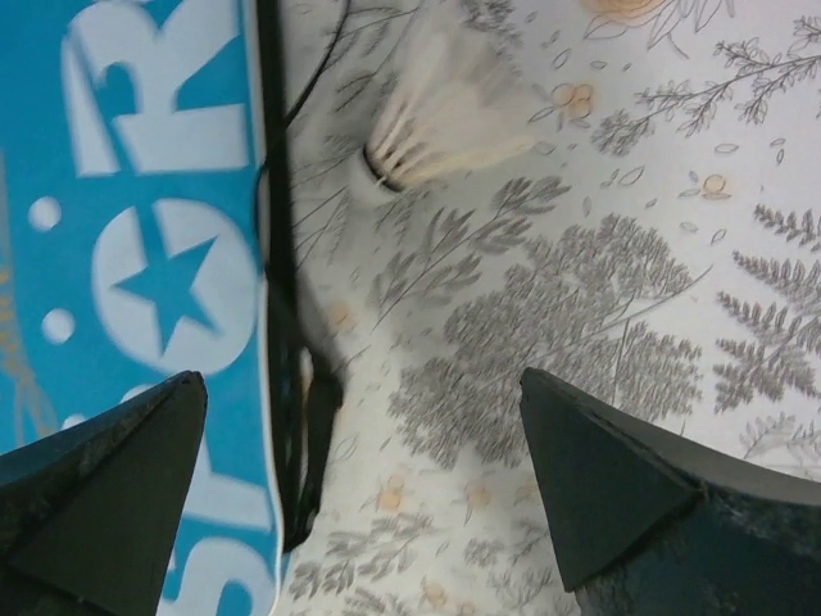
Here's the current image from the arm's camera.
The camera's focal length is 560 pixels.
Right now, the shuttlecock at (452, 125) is 122mm from the gripper tips.
